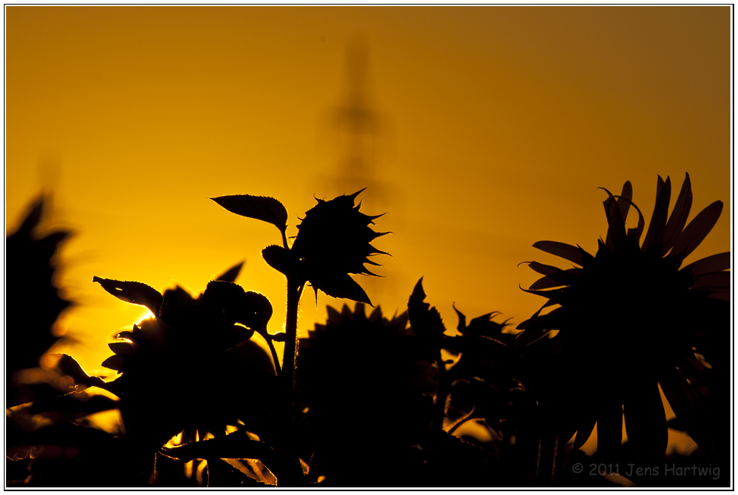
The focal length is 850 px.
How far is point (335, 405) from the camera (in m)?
0.85
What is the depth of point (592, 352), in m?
0.79
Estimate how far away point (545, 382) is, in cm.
79.8
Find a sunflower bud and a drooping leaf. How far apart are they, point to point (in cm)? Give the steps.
Sunflower bud: pixel (337, 247), depth ≈ 79.2 cm
Drooping leaf: pixel (222, 448), depth ≈ 76.1 cm
Offset across the image ≈ 20.8 cm
Depth offset = 79.2 - 76.1 = 3.1 cm
Straight-line distance = √(offset across the image² + depth offset²) = √(20.8² + 3.1²) = 21.0 cm
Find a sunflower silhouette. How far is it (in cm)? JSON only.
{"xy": [631, 327], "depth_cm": 81.2}
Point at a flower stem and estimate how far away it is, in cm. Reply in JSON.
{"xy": [291, 332], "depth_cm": 81.3}
